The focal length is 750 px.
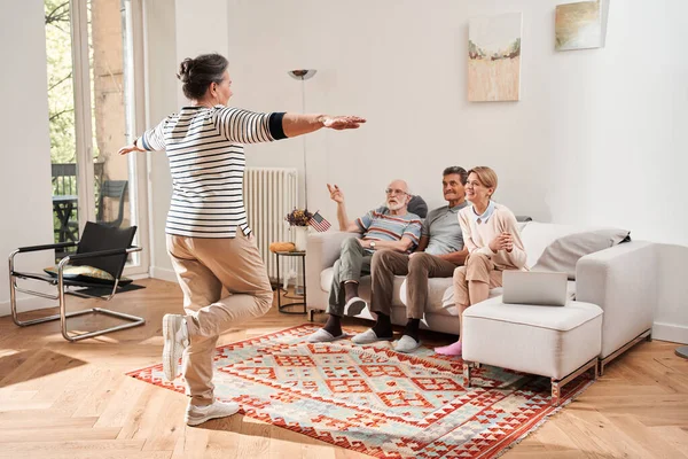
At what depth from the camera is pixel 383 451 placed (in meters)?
2.84

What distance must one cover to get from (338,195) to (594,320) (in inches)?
76.4

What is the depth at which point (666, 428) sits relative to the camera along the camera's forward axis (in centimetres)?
306

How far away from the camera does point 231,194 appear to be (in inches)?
115

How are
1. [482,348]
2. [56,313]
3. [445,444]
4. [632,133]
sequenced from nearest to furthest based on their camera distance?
[445,444] < [482,348] < [632,133] < [56,313]

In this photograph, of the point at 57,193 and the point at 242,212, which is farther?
the point at 57,193

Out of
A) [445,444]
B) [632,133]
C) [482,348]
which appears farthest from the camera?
[632,133]

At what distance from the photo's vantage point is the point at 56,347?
4434mm

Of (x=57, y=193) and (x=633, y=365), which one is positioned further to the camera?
(x=57, y=193)

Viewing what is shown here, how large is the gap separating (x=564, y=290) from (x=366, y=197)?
7.47 ft

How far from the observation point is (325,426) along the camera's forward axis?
3.10 metres

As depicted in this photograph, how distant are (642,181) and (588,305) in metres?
1.12

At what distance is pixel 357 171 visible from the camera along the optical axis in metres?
5.62

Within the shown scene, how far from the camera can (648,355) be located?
4121 mm

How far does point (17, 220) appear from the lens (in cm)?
533

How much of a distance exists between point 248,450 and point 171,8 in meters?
4.59

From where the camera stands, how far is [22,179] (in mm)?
5336

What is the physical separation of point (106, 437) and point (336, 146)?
3223 mm

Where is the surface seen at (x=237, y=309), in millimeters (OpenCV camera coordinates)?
(-426, 320, 2992)

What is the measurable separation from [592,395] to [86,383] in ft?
8.04

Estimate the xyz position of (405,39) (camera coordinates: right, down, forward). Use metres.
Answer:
(0.43, -1.34, 5.28)

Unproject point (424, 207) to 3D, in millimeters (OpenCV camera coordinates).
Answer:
(544, -151, 5020)

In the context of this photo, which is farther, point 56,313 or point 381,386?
point 56,313
